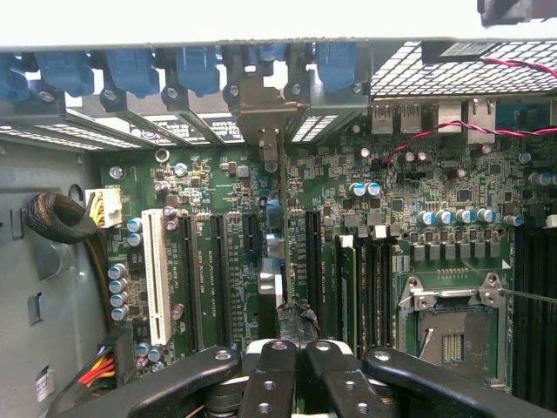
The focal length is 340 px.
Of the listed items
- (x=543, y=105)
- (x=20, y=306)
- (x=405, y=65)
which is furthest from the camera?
(x=543, y=105)

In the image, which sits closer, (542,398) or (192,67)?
(192,67)

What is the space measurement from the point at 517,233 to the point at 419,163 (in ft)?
0.279

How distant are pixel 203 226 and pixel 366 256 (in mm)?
109

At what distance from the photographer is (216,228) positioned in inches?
8.83

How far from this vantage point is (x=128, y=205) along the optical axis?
221mm

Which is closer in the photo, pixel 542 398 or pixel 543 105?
pixel 543 105

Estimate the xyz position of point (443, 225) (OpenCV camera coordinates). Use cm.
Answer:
(11.1, 0.8, 22.9)

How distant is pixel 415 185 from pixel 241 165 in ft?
0.380

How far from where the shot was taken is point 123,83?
0.101 meters

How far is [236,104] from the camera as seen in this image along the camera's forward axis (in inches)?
4.50

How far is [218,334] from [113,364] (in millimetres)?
65

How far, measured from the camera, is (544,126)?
0.717 ft

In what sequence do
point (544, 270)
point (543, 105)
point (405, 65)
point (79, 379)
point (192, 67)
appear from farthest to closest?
point (544, 270) > point (543, 105) > point (79, 379) > point (405, 65) > point (192, 67)

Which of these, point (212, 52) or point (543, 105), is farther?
point (543, 105)

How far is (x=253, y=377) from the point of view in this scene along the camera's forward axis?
0.088m

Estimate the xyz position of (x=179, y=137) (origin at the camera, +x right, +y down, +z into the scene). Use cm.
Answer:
(-5.4, -4.2, 18.9)

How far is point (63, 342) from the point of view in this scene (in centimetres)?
18.6

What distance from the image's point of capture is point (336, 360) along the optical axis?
0.332 ft

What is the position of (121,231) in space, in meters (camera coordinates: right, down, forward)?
(-0.102, 0.012, 0.222)

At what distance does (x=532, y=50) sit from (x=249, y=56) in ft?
0.304

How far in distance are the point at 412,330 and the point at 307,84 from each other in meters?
0.191

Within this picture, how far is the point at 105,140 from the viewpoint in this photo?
0.572ft
